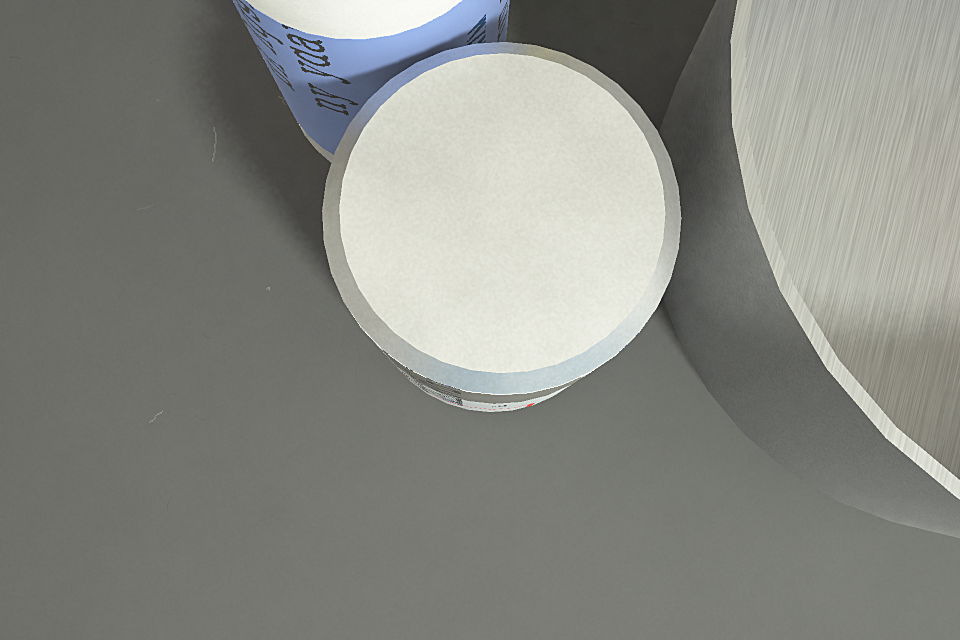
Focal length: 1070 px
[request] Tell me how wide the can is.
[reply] 0.073m
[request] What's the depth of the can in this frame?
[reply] 0.215m
